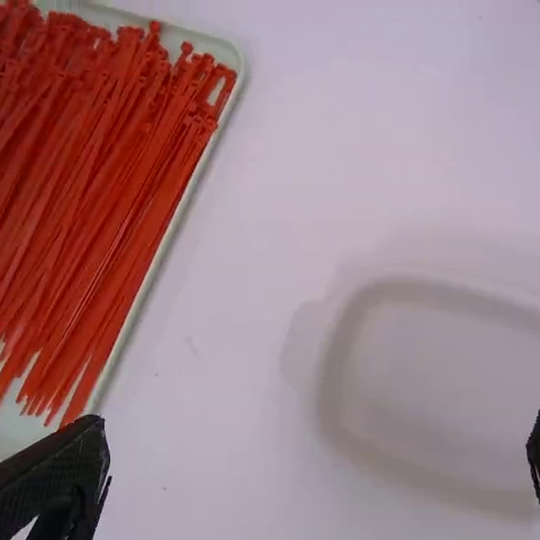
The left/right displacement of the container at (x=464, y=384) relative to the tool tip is 4 inches to the right.
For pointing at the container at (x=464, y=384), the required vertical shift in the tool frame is down.
